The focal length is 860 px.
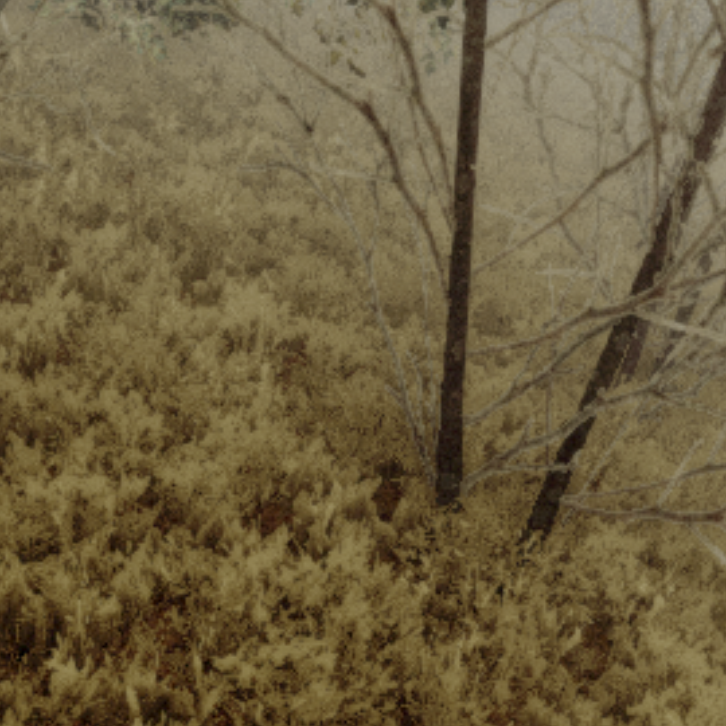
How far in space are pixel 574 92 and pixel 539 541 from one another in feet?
51.5

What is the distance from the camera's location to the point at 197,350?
658cm

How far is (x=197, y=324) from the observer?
6.93 metres

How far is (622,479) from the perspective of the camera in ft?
21.3

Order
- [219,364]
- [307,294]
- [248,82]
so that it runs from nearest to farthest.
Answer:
[219,364] < [307,294] < [248,82]

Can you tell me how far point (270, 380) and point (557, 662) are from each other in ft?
9.38

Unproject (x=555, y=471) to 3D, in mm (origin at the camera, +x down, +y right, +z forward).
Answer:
(614, 1141, 5023)

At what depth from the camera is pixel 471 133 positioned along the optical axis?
13.4ft

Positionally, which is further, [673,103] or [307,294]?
[307,294]

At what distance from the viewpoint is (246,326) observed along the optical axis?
6.91 m

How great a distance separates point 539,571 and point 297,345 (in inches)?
113

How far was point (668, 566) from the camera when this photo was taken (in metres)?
5.62

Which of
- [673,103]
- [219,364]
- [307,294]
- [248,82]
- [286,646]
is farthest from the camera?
[248,82]

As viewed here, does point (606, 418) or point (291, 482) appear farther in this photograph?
point (606, 418)

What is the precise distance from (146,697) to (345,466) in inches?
81.0

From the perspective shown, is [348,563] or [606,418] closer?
[348,563]

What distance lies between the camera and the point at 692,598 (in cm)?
541

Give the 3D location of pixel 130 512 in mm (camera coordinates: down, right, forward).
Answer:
(801, -1268, 5312)

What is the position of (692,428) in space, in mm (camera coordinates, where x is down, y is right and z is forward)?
(546, 2804, 7081)

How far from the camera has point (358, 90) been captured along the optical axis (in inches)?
549

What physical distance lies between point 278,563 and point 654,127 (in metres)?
3.09

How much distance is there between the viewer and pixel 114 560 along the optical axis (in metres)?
4.87

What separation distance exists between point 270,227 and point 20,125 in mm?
2494
